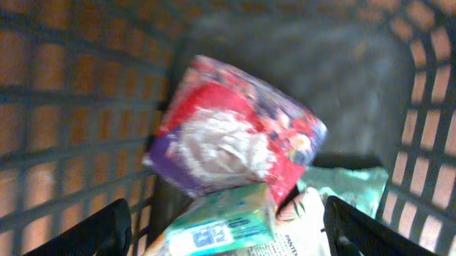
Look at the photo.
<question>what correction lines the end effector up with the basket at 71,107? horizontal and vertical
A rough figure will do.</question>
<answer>10 centimetres to the left / 2 centimetres up</answer>
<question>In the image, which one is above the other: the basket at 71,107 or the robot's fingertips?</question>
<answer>the basket at 71,107</answer>
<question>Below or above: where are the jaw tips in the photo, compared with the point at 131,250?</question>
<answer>above</answer>
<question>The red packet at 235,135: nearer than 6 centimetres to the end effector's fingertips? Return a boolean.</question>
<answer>false</answer>
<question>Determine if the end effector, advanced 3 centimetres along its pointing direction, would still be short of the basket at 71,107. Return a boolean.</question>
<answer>true</answer>
